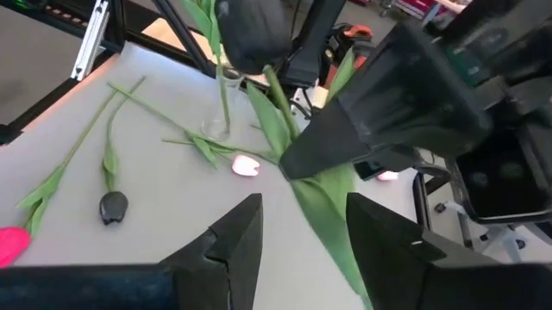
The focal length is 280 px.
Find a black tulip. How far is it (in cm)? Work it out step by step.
Pixel: (114, 202)
Edge pixels: (110, 192), (116, 221)
Size in pixels = sqrt((116 - 110)^2 + (221 - 192)^2) = 30 px
True size ≈ 4.2 cm
Distance from the camera = focal length * true size / size in pixels = 280 * 4.2 / 30 = 39.2 cm
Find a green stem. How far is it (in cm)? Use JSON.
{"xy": [285, 108], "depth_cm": 14.5}
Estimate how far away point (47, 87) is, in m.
0.479
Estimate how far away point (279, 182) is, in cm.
52.4
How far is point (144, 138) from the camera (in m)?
0.483
